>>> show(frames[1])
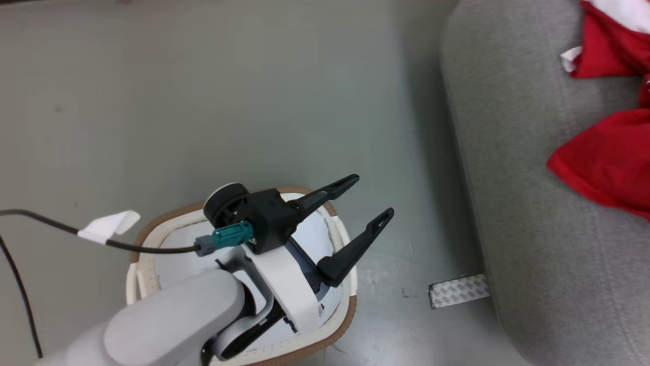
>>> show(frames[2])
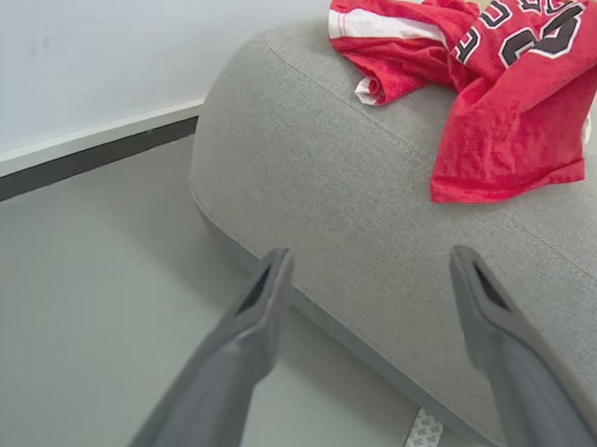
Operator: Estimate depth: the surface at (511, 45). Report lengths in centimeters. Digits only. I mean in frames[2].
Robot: 31.2
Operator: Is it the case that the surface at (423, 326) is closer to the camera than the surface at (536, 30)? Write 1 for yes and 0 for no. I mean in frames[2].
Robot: 0
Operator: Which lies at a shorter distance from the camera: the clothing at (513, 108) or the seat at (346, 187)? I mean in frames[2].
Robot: clothing
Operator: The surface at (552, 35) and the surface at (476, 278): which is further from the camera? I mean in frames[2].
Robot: surface at (552, 35)
